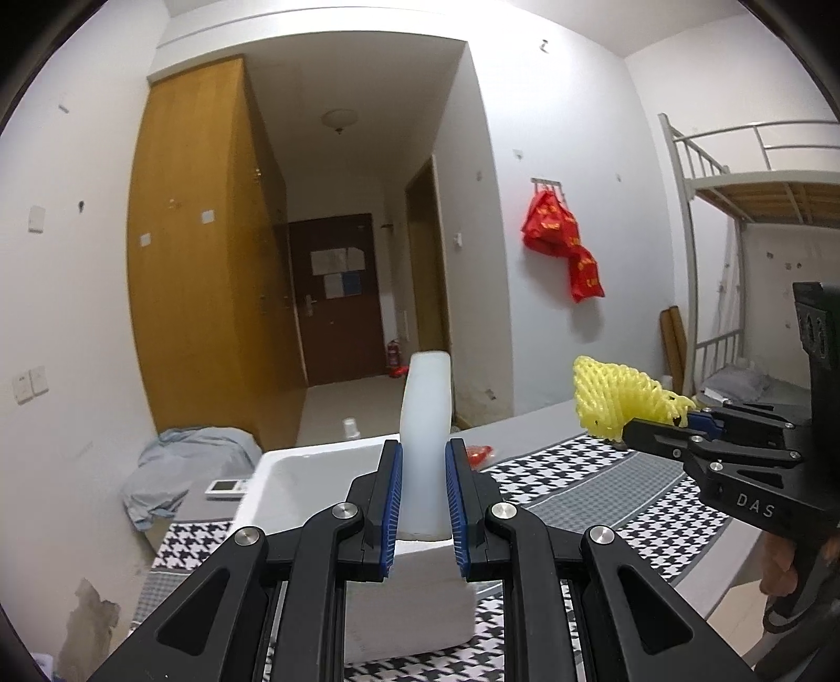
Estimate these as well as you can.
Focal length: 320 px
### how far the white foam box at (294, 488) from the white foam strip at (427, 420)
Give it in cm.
The distance is about 25cm.

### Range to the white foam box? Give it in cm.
Somewhere near 31cm.

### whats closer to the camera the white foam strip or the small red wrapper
It's the white foam strip.

